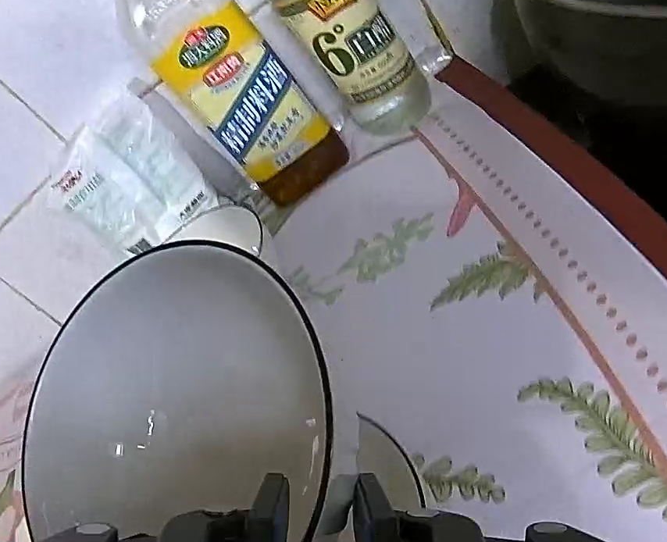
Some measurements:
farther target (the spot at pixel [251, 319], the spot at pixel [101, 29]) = spot at pixel [101, 29]
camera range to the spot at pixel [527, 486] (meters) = 0.23
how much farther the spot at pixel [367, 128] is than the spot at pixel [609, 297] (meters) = 0.19
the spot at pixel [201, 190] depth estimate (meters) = 0.45
